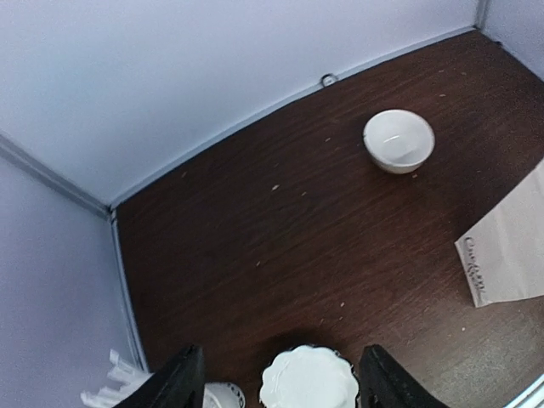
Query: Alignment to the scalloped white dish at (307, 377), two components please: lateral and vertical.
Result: right 1.5 in / down 11.1 in
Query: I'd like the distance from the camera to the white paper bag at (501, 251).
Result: 10.3 in
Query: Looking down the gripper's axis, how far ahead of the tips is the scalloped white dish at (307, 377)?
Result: 6.8 in
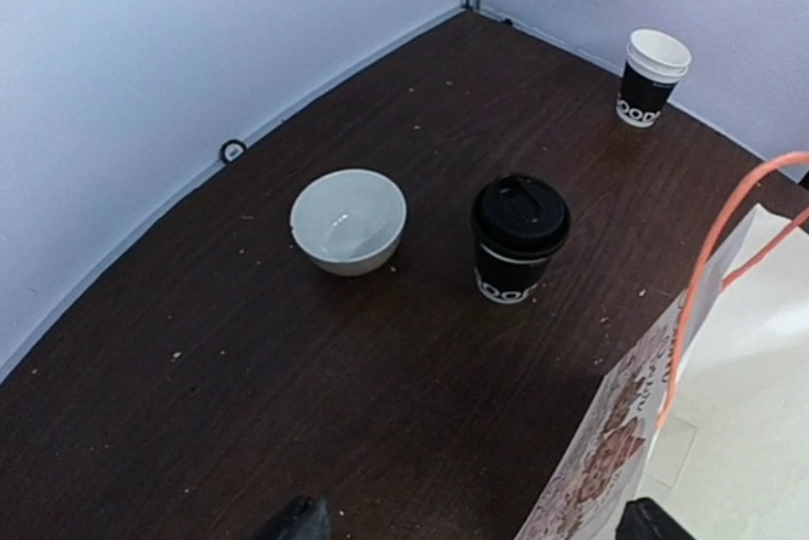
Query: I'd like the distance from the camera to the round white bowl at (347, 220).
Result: 19.9 in
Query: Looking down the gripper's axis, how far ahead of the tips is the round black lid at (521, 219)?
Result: 12.6 in
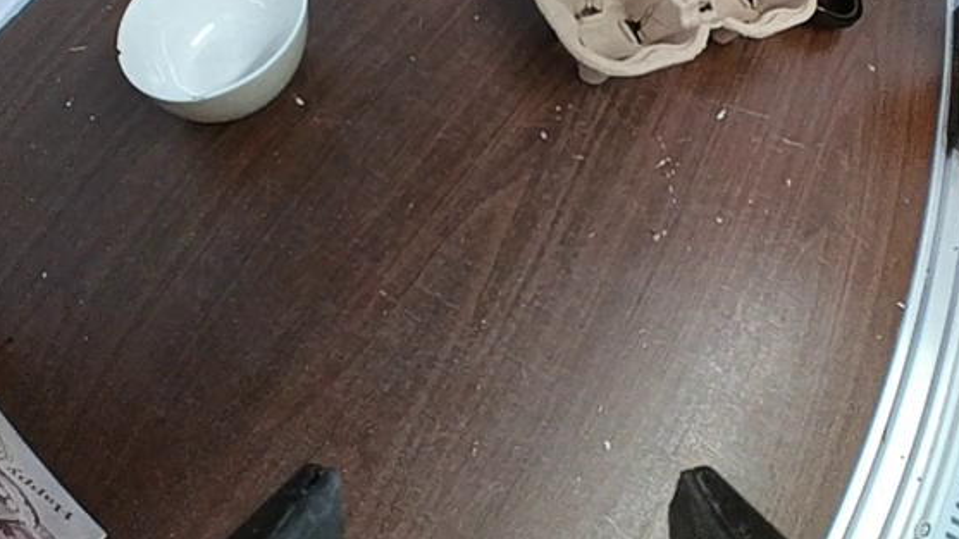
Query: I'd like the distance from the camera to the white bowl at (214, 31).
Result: 12.9 in
